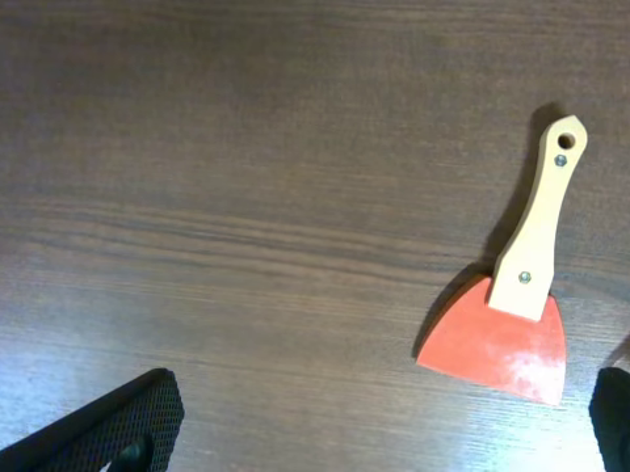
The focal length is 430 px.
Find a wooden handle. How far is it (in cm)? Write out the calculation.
Position in the image: (524, 270)
Edge pixels: (512, 314), (571, 115)
Size in the image = sqrt((571 - 512)^2 + (314 - 115)^2) = 208 px
Actual size ≈ 13.0 cm
Depth = focal length * actual size / size in the image = 430 * 13.0 / 208 = 26.9 cm
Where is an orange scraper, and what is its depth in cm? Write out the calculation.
Position in the image: (495, 346)
Edge pixels: (487, 385), (566, 117)
Size in the image = sqrt((566 - 487)^2 + (385 - 117)^2) = 279 px
Actual size ≈ 18.0 cm
Depth = focal length * actual size / size in the image = 430 * 18.0 / 279 = 27.7 cm
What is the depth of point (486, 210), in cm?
28.5
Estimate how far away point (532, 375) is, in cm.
27.8
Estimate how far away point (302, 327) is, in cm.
29.4
